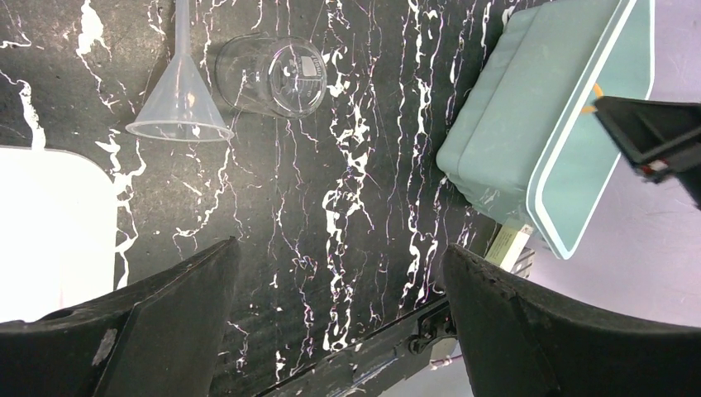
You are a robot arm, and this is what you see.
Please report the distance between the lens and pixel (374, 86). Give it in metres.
0.364 m
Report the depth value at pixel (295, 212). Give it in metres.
0.345 m
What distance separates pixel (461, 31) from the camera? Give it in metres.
0.427 m
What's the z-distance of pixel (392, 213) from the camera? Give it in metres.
0.441 m
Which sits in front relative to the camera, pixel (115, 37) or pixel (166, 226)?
pixel (115, 37)
